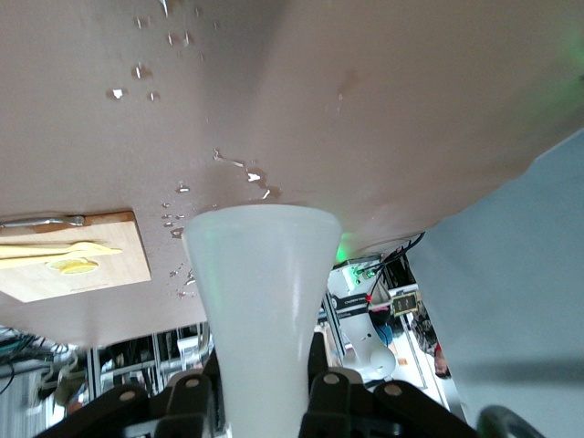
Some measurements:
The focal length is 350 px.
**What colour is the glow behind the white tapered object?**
green

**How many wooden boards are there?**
There is one wooden board.

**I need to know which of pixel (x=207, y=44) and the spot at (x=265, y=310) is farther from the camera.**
Pixel (x=207, y=44).

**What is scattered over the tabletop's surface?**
Clear, shiny droplets of liquid are scattered over it.

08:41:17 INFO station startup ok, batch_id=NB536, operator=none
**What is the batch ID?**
NB536

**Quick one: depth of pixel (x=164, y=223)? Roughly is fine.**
Approximately 572 mm.

